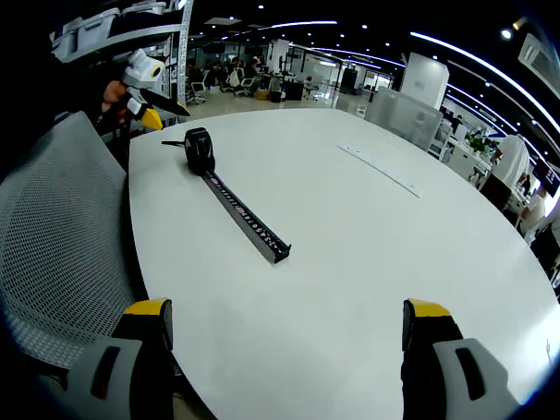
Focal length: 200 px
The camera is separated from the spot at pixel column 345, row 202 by 14.4 inches.
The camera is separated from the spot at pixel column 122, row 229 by 10.3 inches.
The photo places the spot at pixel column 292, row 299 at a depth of 8.4 inches.
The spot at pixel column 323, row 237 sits 11.5 inches from the camera.
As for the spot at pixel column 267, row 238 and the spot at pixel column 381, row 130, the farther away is the spot at pixel column 381, row 130.
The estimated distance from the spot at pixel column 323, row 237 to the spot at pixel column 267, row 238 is 3.5 inches.
